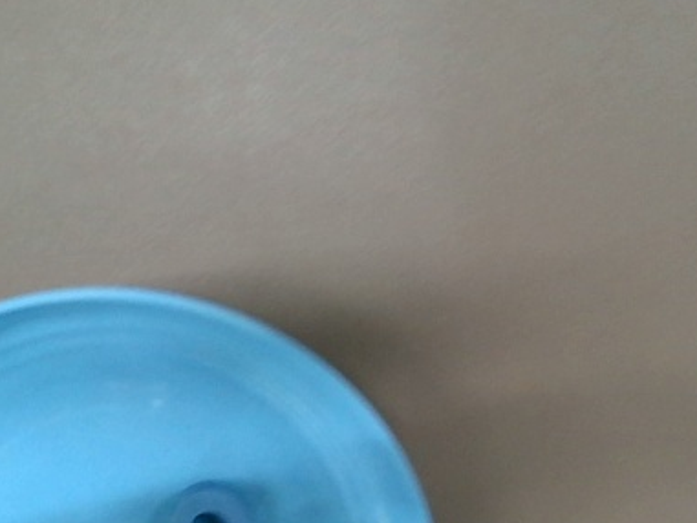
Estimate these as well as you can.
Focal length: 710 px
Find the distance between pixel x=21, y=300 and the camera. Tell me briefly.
Maybe 185 mm.

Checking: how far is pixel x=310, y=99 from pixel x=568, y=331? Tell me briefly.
Best guess: 112 mm.

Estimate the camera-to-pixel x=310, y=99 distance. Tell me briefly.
It's 220 mm away.

